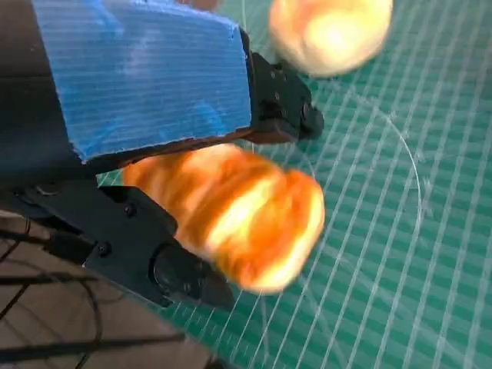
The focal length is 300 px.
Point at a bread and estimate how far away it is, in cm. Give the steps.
Pixel: (327, 38)
Edges: (271, 38), (384, 38)
Size in pixels = 384 − 271 = 113 px
True size ≈ 7.2 cm
Depth = focal length × true size ÷ size in pixels = 300 × 7.2 ÷ 113 = 19.1 cm
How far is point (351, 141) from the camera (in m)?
0.177
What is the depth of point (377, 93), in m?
0.186
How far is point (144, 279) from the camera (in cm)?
8.5
